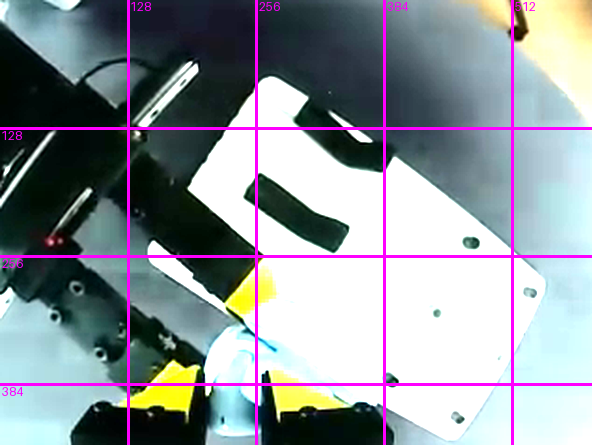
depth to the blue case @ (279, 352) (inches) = 4.6
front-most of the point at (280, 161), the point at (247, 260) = point at (247, 260)
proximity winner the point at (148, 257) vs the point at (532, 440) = point at (148, 257)
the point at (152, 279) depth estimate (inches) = 10.3
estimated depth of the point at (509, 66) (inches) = 12.5
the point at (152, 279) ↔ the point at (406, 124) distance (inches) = 8.8
